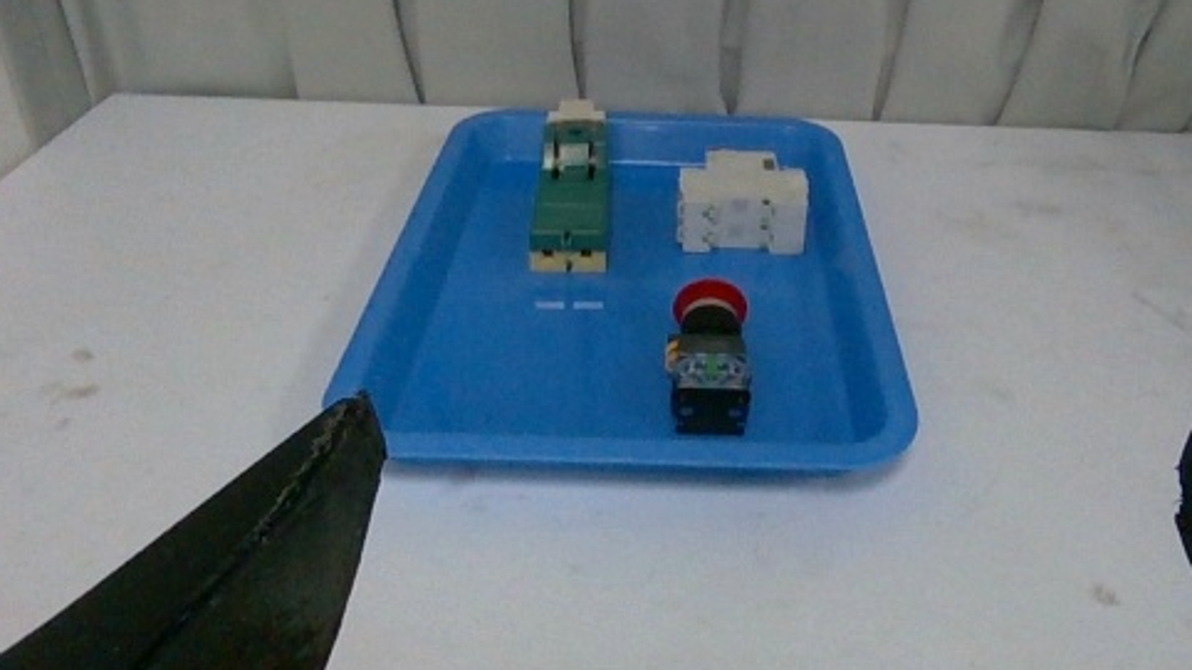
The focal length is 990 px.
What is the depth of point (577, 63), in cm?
74.0
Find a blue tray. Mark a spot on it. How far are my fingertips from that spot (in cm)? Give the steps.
Where the fingertips would meet: pixel (763, 408), depth ~ 10.2 cm
Blue tray: pixel (493, 359), depth ~ 50.8 cm
Forward = object depth - fingertip depth = 50.8 - 10.2 = 40.6 cm
Right of the fingertips ~ -10.3 cm
Down from the fingertips ~ 6.1 cm
Total distance = sqrt(forward**2 + right**2 + down**2) = sqrt(40.6**2 + (-10.3)**2 + 6.1**2) = 42.3 cm
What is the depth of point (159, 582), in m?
0.071
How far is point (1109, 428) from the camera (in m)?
0.477
